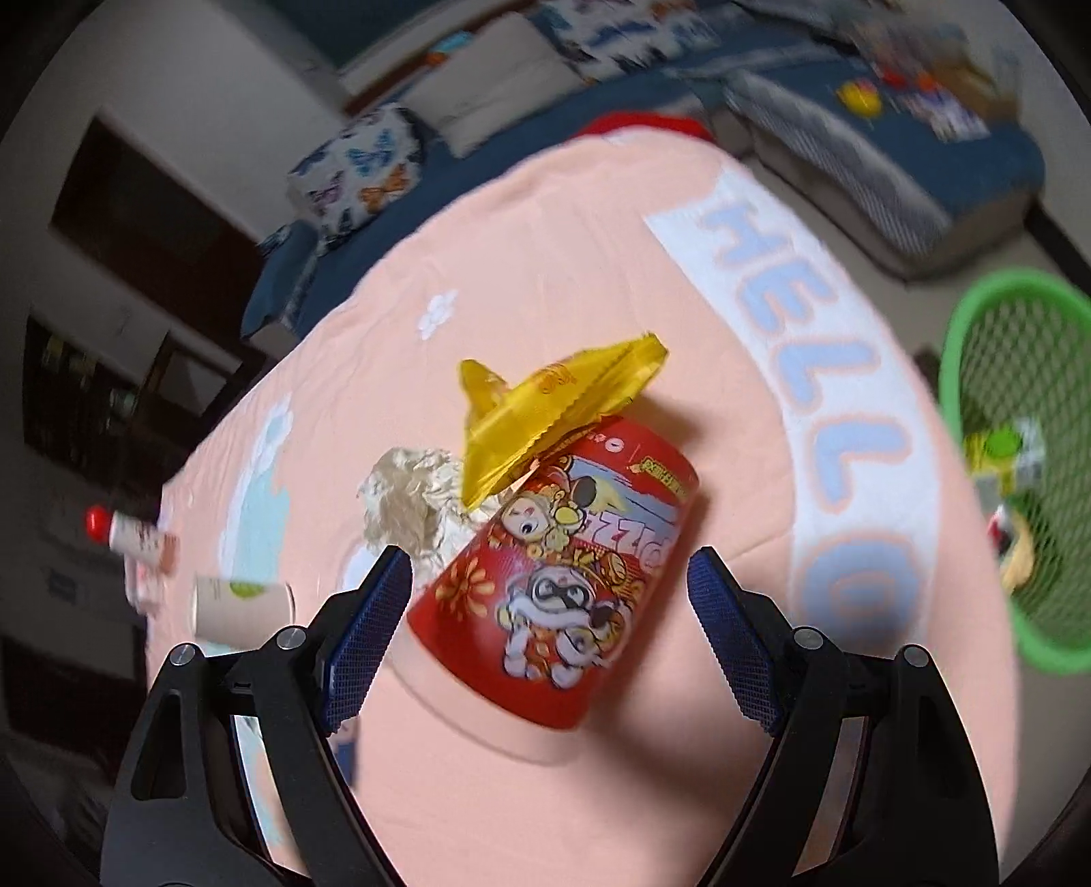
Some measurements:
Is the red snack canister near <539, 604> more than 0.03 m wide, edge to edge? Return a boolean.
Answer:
True
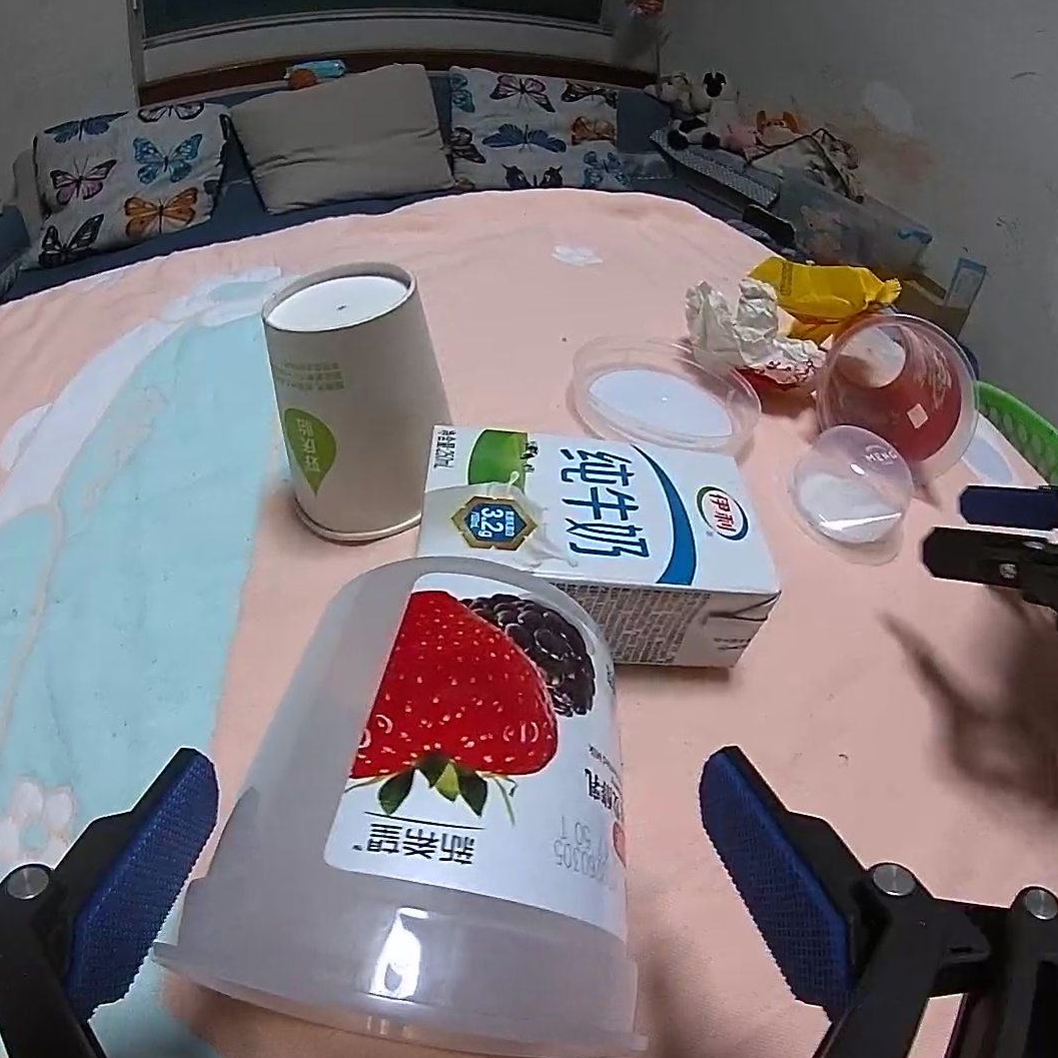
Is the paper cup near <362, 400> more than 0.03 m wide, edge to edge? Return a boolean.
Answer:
True
